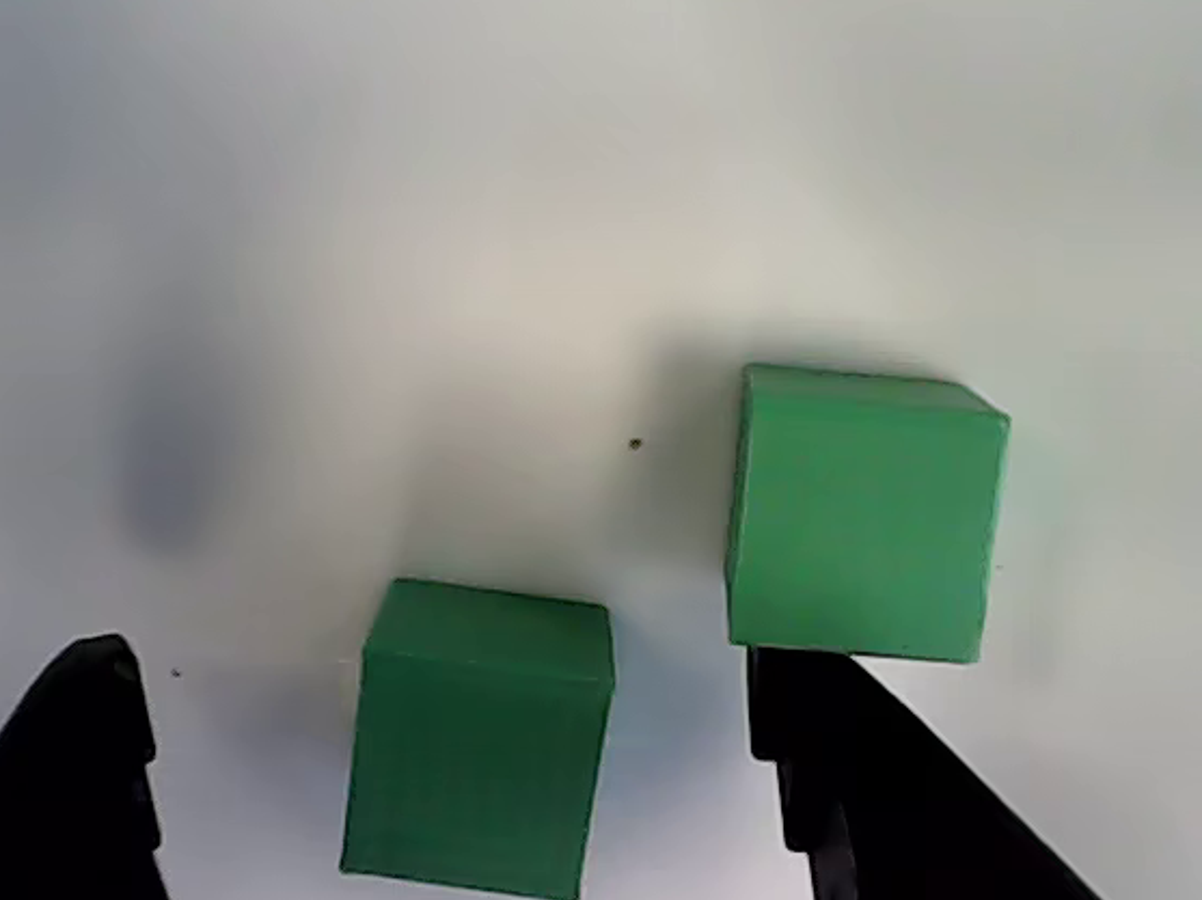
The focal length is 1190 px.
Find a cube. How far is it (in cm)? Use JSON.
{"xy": [484, 696], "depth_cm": 9.4}
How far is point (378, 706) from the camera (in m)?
0.094
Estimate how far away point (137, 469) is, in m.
0.108
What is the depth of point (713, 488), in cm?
10.9
